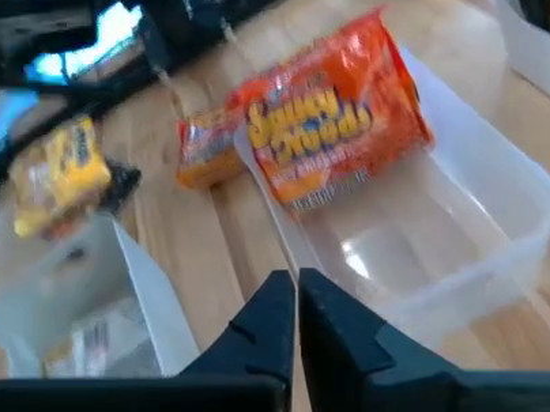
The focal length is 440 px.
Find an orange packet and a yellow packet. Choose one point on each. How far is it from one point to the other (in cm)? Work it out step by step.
Orange packet: pixel (335, 123), depth ≈ 31.0 cm
Yellow packet: pixel (60, 172), depth ≈ 46.6 cm
Difference across the image ≈ 26.3 cm
Depth difference = 46.6 - 31.0 = 15.6 cm
Distance = √(difference across the image² + depth difference²) = √(26.3² + 15.6²) = 30.6 cm
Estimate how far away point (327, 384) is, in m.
0.075
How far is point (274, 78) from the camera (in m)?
0.317
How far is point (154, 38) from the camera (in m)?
0.621
